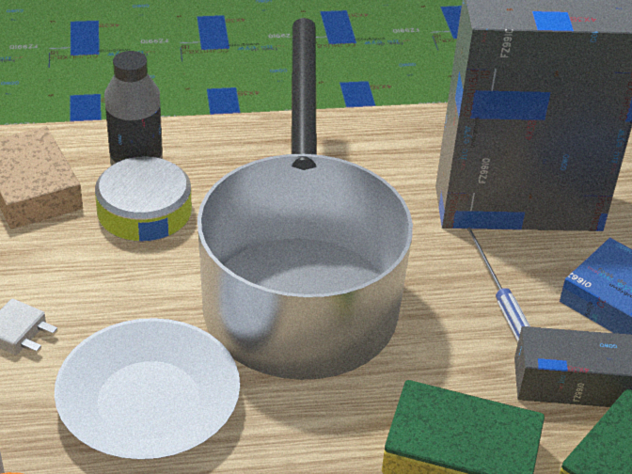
(1) Which is the more faraway one, the screwdriver at (504, 298) or pixel (233, 144)?
Solution: Pixel (233, 144).
(2) I need to know if the box at (29, 177) is closer than 200 cm to the camera. (yes/no)
Solution: Yes.
(3) The plate at (147, 388) — depth?
Solution: About 94.8 cm.
